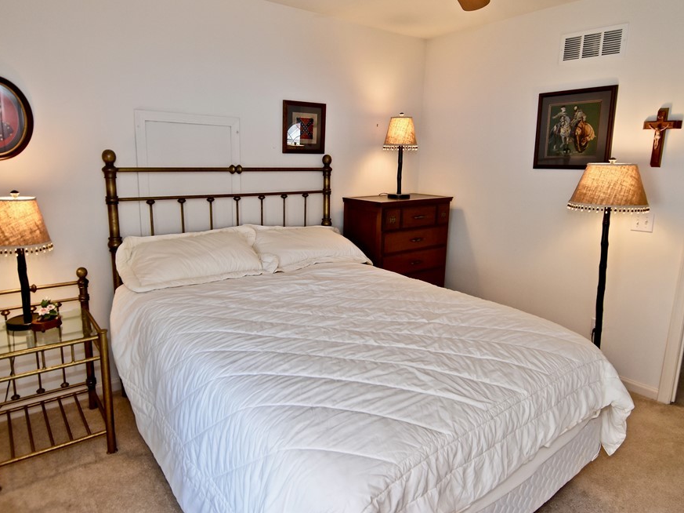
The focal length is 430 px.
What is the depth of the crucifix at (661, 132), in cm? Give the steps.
Endpoints: (678, 119), (651, 167)
True size: about 32.4 cm
Apparent size = sqrt((678 - 651)^2 + (167 - 119)^2) = 55 px
Depth = focal length * true size / apparent size = 430 * 32.4 / 55 = 253.3 cm
